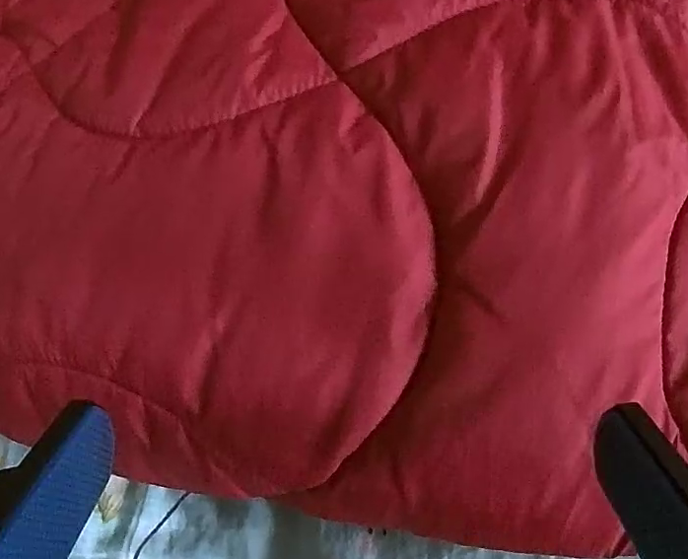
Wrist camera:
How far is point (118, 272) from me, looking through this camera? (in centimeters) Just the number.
16.3
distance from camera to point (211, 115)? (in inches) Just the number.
6.9
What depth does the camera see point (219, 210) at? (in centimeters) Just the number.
16.3
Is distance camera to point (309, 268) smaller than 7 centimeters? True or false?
False.
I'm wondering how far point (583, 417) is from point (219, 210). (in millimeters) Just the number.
109
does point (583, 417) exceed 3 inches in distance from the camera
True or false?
True.
